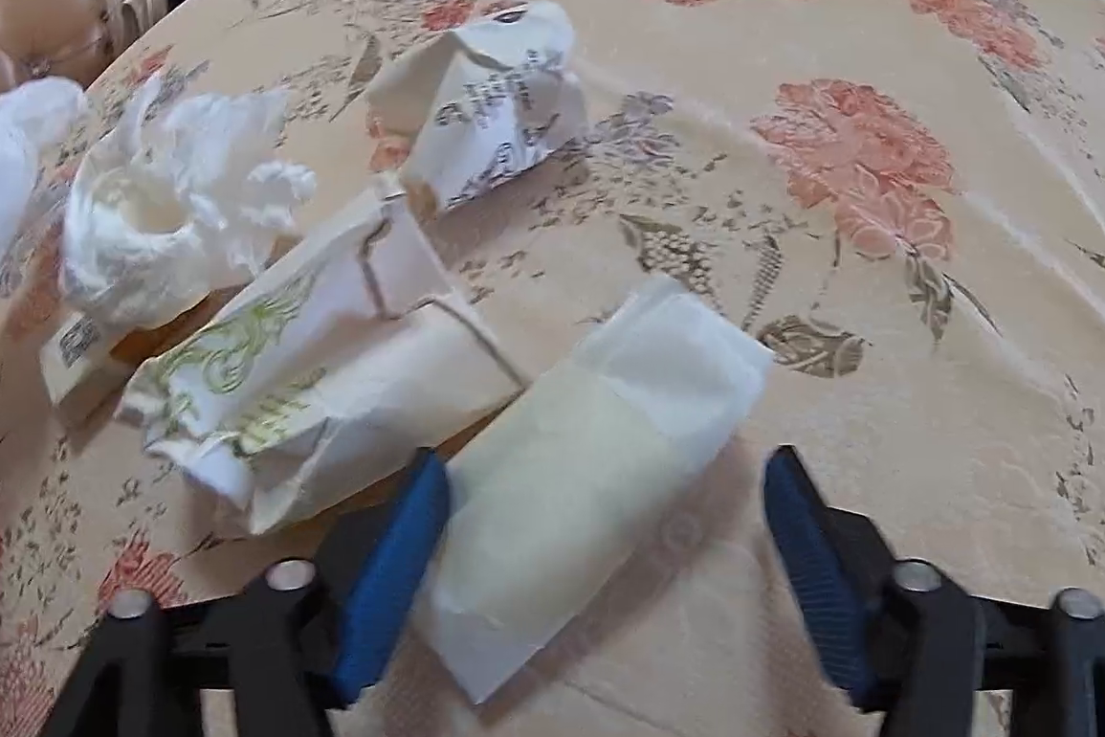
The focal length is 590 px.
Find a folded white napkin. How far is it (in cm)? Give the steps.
Location: (596, 457)
Edges: (498, 418), (641, 544)
Apparent span = √((641 - 498)² + (544 - 418)²) = 191 px
True span ≈ 3.8 cm
Depth = focal length · true span / apparent span = 590 · 3.8 / 191 = 11.7 cm
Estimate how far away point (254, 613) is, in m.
0.062
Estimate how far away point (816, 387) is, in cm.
15.2
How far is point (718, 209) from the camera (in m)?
0.191
